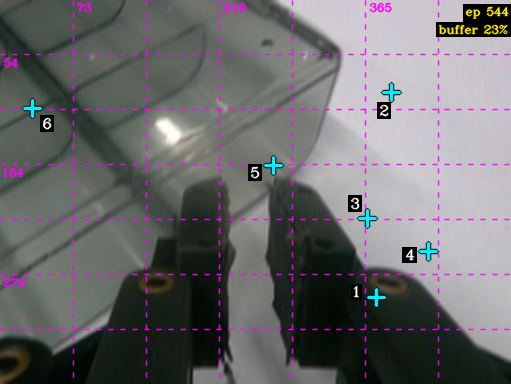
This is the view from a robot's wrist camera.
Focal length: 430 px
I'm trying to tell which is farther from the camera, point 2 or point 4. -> point 2
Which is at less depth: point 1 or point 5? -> point 1
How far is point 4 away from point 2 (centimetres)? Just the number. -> 7.4
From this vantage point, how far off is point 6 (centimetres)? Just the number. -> 17.0
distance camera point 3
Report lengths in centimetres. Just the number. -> 15.3
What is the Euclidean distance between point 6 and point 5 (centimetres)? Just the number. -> 10.5
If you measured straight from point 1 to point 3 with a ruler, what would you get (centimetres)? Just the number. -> 8.6
